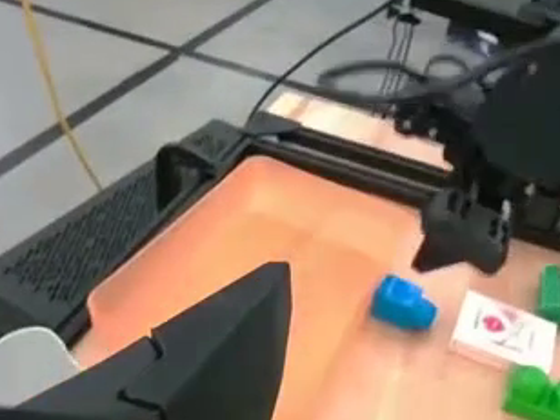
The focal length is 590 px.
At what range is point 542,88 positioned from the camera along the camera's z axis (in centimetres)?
27.2

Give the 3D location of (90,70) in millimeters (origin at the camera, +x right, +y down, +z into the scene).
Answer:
(-798, -602, 2641)

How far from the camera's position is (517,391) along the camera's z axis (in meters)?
0.48

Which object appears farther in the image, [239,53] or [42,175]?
[239,53]

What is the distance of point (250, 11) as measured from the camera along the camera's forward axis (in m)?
3.28

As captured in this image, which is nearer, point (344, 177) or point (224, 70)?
point (344, 177)

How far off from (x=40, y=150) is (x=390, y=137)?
1.67 m

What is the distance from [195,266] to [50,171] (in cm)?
162.9

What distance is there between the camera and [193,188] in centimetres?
66.2

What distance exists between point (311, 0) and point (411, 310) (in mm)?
3260

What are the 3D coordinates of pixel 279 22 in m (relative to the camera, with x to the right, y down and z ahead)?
(0.001, -1.026, 3.215)

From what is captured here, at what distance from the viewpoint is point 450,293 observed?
1.946 ft

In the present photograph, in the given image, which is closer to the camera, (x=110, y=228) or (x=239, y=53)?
(x=110, y=228)

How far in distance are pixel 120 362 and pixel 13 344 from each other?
39.2 centimetres

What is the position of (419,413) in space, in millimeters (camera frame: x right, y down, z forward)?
(116, 168, 484)

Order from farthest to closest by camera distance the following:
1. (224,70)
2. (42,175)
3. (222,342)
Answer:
1. (224,70)
2. (42,175)
3. (222,342)

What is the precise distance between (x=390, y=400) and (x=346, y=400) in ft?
0.12

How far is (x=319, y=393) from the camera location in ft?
1.63

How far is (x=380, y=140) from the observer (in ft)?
2.66

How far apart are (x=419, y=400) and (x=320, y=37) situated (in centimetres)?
284.5

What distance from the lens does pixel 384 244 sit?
644 mm

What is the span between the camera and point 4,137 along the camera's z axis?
221.4 centimetres

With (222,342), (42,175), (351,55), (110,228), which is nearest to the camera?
(222,342)
